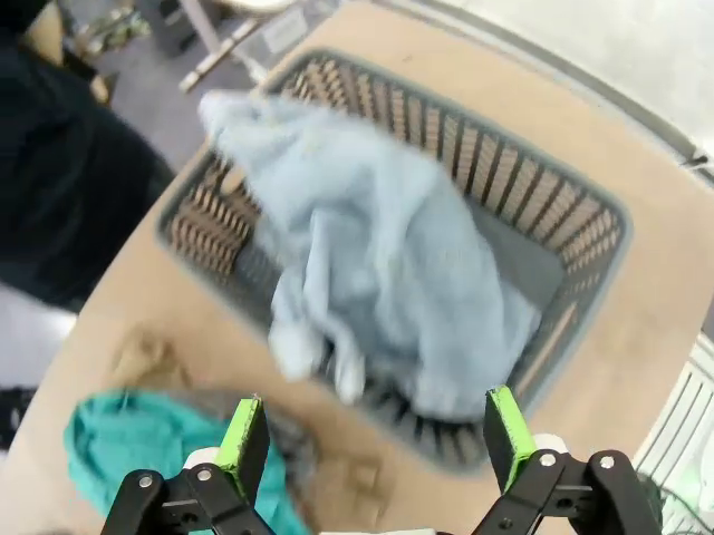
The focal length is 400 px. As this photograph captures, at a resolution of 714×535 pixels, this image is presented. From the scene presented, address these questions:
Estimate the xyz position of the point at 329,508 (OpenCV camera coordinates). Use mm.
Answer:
(-25, 214, 320)

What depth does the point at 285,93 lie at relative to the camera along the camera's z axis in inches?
12.80

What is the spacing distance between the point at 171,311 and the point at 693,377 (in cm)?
69.2

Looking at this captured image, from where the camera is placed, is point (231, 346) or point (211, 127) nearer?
point (211, 127)

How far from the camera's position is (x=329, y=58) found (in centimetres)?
31.9

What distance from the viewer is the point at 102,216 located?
522mm

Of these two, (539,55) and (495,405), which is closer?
(495,405)

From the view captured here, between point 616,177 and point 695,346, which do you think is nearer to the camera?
point 616,177

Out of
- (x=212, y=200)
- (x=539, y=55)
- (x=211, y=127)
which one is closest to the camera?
(x=211, y=127)

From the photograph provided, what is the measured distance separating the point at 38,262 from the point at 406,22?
0.601 meters

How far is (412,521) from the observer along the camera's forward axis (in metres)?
0.320

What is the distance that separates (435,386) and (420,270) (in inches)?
3.08

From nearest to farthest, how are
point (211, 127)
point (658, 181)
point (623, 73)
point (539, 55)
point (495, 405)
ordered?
point (495, 405) < point (211, 127) < point (658, 181) < point (623, 73) < point (539, 55)

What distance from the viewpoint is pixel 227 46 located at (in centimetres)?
164.1

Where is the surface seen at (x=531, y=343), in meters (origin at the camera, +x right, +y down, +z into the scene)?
(0.146, 0.061, 0.314)

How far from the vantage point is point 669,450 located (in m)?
0.403

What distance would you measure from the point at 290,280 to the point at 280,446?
0.181 metres

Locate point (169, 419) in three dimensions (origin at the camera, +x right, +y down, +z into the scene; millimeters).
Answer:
(-164, 130, 311)

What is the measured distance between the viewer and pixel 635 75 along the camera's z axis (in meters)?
1.146

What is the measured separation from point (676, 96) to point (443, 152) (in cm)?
142.0

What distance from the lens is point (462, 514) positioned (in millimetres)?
315

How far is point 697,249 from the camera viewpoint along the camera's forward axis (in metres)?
0.335

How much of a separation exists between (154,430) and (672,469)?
0.641 meters
